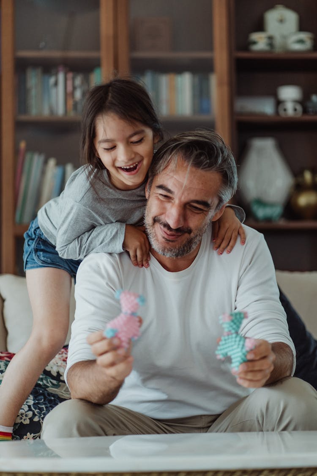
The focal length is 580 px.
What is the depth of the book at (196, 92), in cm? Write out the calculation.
Edge pixels: (196, 74), (196, 115)
Physical size ≈ 20.3 cm
Size in pixels = 115 − 74 = 41 px
Depth = focal length × physical size / size in pixels = 580 × 20.3 / 41 = 287.2 cm
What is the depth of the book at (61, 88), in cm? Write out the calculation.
Edge pixels: (61, 66), (61, 116)
Physical size ≈ 24.4 cm
Size in pixels = 116 − 66 = 50 px
Depth = focal length × physical size / size in pixels = 580 × 24.4 / 50 = 283.0 cm
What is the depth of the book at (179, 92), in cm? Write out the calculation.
Edge pixels: (178, 74), (179, 115)
Physical size ≈ 20.5 cm
Size in pixels = √((179 − 178)² + (115 − 74)²) = 41 px
Depth = focal length × physical size / size in pixels = 580 × 20.5 / 41 = 290.0 cm
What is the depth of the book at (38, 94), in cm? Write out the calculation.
Edge pixels: (38, 67), (38, 116)
Physical size ≈ 23.7 cm
Size in pixels = 116 − 67 = 49 px
Depth = focal length × physical size / size in pixels = 580 × 23.7 / 49 = 280.5 cm
